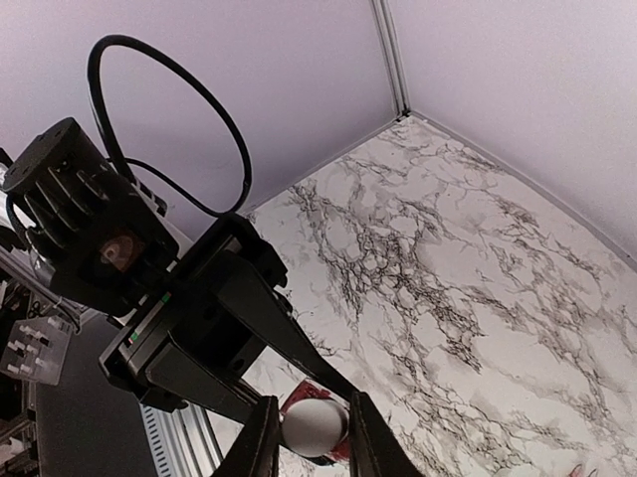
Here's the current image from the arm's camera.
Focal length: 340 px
Give me the range from the camera to the point at 11,278. [cm] No need to be exact. Use a full sentence.
Answer:
Seen from the camera, the point at 11,278 lies at a depth of 101cm.
Where along the depth axis is the point at 315,424, counting from the camera? [cm] No need to be exact. Use a full sentence.
Answer:
Along the camera's viewing axis, the point at 315,424 is 7cm out.
Which one is more distant from the lens: the point at 209,283 or the point at 471,54? Use a full sentence.
Answer:
Of the point at 209,283 and the point at 471,54, the one with the larger depth is the point at 471,54.
Along the viewing direction, how far away is the point at 345,268? [cm] No need to be exact. Use a full sentence.
Answer:
The point at 345,268 lies at roughly 59cm from the camera.
Report the depth value at the point at 412,221. [cm] No need to be exact. Use a full sentence.
Answer:
The z-distance from the camera to the point at 412,221 is 60cm.
Estimate how far from the lens the point at 497,276 is. [cm] No need to be exact. Use a full sentence.
Answer:
From where the picture was taken, the point at 497,276 is about 48cm away.
